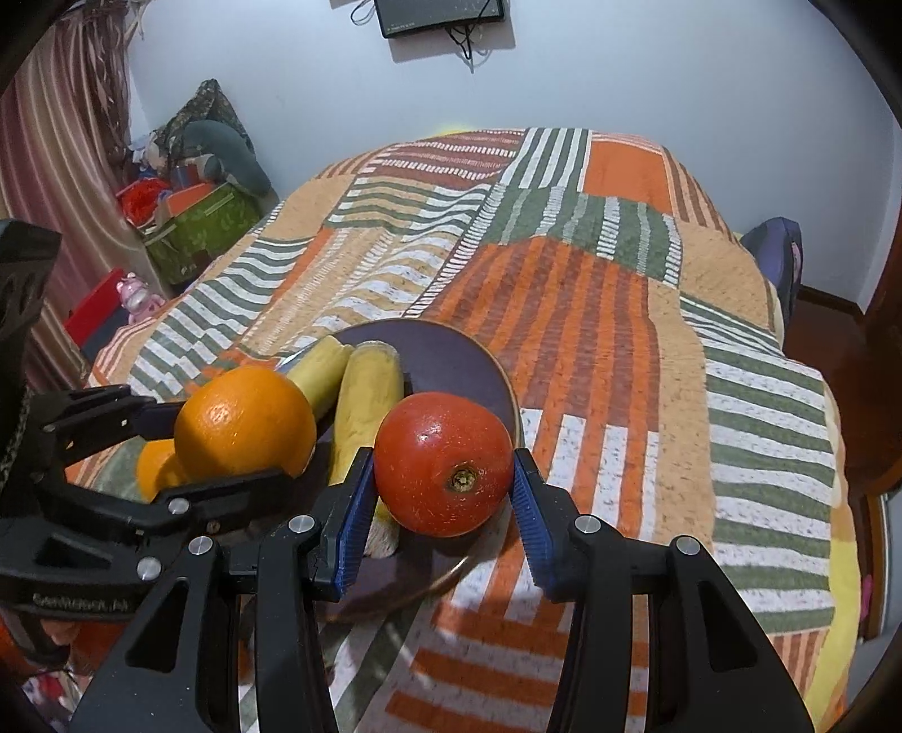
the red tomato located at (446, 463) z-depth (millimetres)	95
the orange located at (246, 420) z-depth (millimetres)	115
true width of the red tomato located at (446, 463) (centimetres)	4
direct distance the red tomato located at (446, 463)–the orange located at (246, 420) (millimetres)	77
